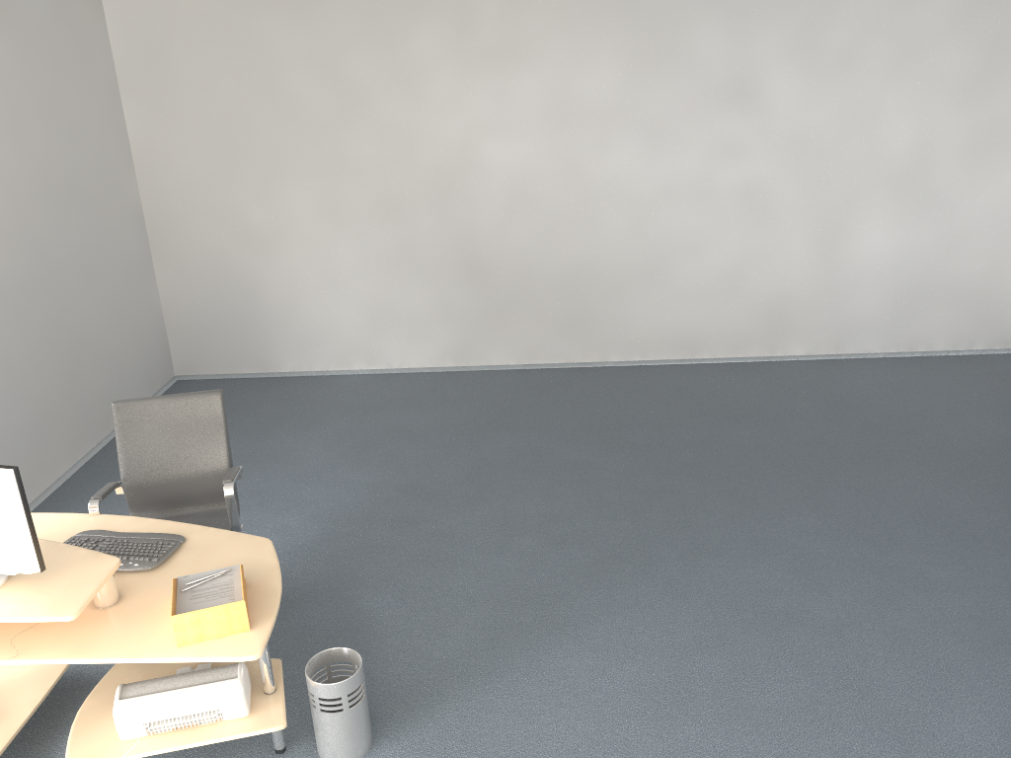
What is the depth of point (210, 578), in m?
2.999
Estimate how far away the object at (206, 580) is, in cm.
297.6
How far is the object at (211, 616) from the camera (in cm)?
292.7
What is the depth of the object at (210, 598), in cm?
290.7
